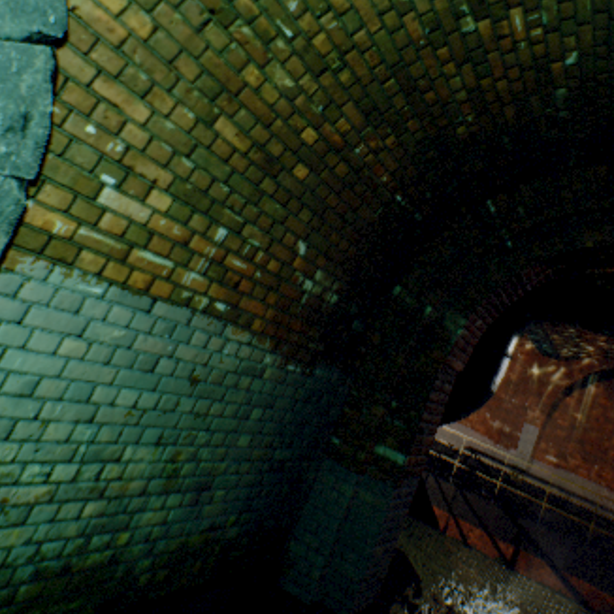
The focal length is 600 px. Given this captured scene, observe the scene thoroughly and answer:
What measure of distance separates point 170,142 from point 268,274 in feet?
4.13

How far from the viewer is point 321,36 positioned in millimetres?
2876

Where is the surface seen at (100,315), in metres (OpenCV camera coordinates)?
(-0.91, 0.01, 2.96)

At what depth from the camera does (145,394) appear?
3425 millimetres

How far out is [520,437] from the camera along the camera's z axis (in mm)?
18645

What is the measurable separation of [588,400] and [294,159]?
17.4 m

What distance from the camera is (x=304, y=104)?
10.5 feet

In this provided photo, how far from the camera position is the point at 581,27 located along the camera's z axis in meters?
3.14

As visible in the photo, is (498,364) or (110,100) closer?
(110,100)

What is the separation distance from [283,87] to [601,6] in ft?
6.06

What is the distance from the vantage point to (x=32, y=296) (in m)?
2.65

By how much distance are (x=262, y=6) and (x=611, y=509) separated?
18.6 metres

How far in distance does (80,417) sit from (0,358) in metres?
0.57

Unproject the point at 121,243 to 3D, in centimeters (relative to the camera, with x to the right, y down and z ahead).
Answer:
(-81, -31, 287)

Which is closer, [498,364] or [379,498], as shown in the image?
[379,498]

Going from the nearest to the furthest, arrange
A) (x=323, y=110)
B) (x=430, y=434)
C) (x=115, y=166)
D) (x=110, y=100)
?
1. (x=110, y=100)
2. (x=115, y=166)
3. (x=323, y=110)
4. (x=430, y=434)

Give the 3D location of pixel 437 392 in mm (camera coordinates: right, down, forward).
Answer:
(1201, 744, 5498)

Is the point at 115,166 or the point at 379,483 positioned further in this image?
the point at 379,483

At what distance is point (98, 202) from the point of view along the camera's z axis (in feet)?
8.79

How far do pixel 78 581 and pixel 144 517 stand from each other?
41cm

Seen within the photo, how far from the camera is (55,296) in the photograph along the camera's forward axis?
273 centimetres

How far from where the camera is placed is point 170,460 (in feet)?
12.5

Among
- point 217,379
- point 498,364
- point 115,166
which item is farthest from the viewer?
point 498,364
